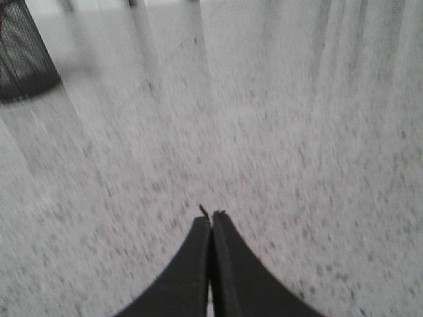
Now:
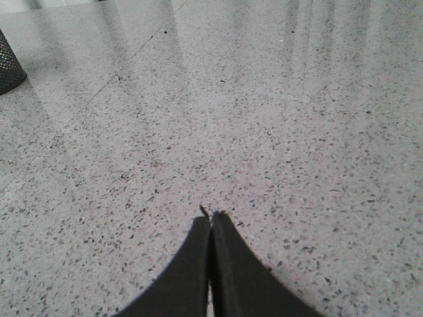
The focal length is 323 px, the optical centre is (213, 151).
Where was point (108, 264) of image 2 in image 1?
[140, 276]
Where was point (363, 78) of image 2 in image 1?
[397, 97]
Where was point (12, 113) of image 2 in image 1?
[46, 115]
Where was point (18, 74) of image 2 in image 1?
[52, 74]
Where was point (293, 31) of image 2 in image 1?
[324, 44]
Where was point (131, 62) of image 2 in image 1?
[161, 70]
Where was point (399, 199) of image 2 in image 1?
out of view
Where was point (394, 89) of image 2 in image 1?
out of view
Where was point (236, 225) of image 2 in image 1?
[267, 246]
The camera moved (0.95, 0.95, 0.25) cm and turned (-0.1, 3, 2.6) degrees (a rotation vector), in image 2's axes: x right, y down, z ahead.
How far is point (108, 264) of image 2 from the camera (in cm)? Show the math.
Same point in image 1: (140, 276)
Lens distortion: small
Without the rotation = (140, 276) rotated by (0.1, -3, -2.6) degrees = (128, 281)
Parallax in x = 128 - 108 = 20 px
Pixels from centre = 128 - 213 = -85 px
Depth = (focal length * move right - pixels from centre * move ahead) / parallax = (323 * 0.95 - (-85) * 0.25) / 20 = (306.85 - (-21.25)) / 20 = 328.1 / 20 = 16.4 cm
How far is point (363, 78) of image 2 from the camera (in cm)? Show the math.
Same point in image 1: (397, 97)
Lens distortion: small
Without the rotation = (397, 97) rotated by (0.1, -3, -2.6) degrees = (373, 90)
Parallax in y = 90 - 78 = 12 px
Pixels from centre = 90 - 151 = -61 px
Depth = (focal length * move down - pixels from centre * move ahead) / parallax = (323 * 0.95 - (-61) * 0.25) / 12 = (306.85 - (-15.25)) / 12 = 322.1 / 12 = 26.8 cm
